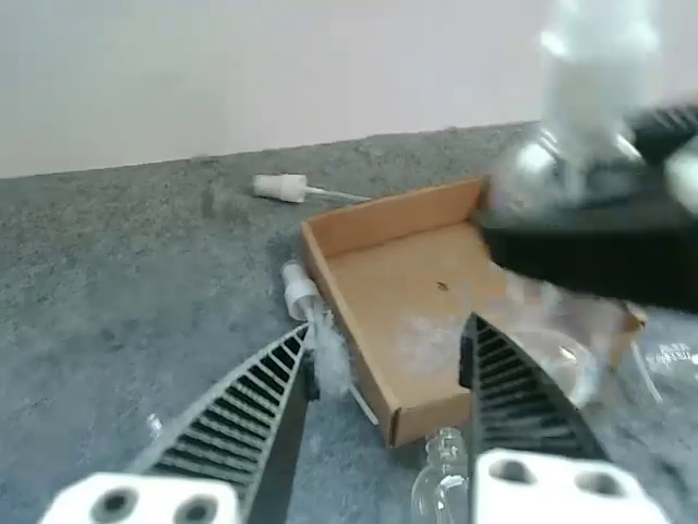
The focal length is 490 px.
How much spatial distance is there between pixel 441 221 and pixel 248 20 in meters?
0.218

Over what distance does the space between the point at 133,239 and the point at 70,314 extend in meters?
0.077

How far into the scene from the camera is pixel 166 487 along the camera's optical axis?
0.250ft

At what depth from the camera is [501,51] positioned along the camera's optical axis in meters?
0.448

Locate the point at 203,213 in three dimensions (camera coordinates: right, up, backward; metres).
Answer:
(-0.119, 0.039, -0.405)

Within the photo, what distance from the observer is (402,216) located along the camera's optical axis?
36.4 centimetres

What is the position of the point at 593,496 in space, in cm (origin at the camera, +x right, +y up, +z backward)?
(3.6, -3.5, -7.3)

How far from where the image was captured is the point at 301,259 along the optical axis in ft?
1.199

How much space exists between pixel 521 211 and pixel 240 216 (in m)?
0.308

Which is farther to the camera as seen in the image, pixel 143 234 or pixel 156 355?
pixel 143 234

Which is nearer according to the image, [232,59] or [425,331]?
[425,331]

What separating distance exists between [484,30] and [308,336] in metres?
0.396

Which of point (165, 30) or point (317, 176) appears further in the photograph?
point (317, 176)

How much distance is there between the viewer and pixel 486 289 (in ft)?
1.125

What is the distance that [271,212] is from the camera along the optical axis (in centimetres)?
40.6

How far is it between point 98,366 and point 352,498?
6.75 inches

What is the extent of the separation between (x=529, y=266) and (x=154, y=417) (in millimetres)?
238

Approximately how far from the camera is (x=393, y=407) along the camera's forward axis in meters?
0.241

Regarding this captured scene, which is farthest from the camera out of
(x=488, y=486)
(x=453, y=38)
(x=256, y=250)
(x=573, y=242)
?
(x=453, y=38)

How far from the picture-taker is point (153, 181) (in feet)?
1.432

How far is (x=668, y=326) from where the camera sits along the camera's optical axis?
32.6 centimetres

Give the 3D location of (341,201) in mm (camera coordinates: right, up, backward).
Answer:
(-5, 50, -413)

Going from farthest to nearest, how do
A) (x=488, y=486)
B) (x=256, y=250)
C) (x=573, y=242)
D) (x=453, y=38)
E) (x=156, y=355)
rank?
(x=453, y=38) > (x=256, y=250) > (x=156, y=355) > (x=573, y=242) > (x=488, y=486)
